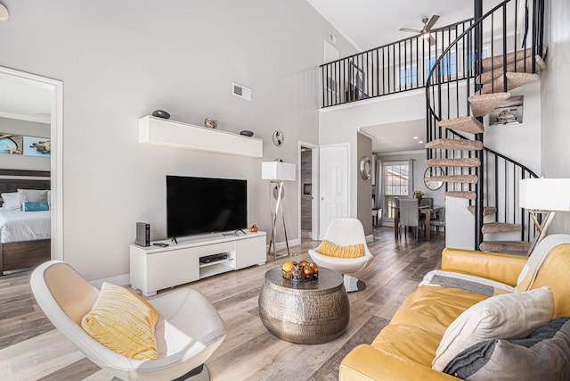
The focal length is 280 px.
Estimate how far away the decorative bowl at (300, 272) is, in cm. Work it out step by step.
Endpoints: (282, 271), (319, 270)
True size ≈ 30.0 cm
Size in pixels = sqrt((319 - 282)^2 + (271 - 270)^2) = 37 px
Depth = focal length * true size / size in pixels = 280 * 30.0 / 37 = 227.0 cm
